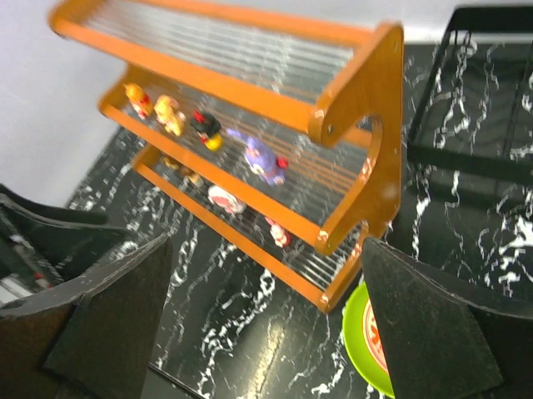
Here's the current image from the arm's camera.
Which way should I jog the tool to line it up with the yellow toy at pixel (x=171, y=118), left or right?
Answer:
left
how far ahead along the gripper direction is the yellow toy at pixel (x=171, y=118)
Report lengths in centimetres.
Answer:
roughly 30.8 cm
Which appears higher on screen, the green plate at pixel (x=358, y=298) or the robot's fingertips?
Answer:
the robot's fingertips
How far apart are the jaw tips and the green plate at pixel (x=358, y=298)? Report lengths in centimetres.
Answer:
roughly 31.4 cm
